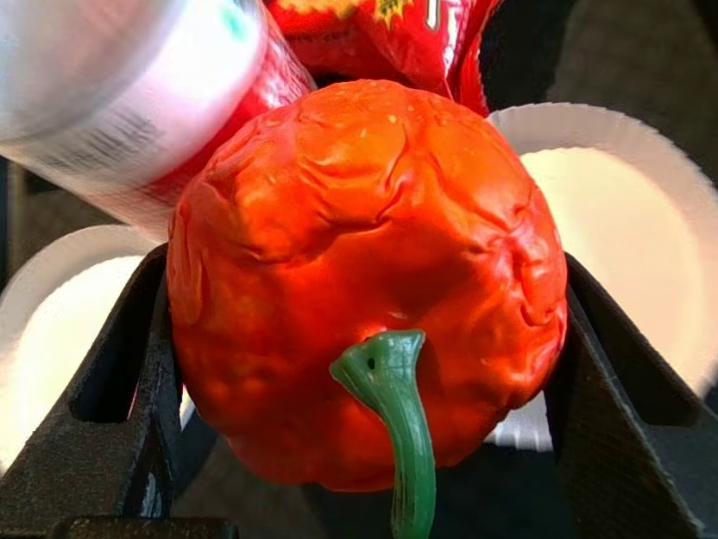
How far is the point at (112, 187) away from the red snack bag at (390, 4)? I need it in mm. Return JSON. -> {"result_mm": 96}
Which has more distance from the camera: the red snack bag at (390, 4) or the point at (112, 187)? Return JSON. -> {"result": "red snack bag at (390, 4)"}
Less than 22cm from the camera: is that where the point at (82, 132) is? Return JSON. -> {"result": true}
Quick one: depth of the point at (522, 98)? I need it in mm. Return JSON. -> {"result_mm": 200}
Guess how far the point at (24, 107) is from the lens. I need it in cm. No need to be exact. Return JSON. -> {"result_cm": 10}
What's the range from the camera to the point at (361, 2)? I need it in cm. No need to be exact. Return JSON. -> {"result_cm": 17}
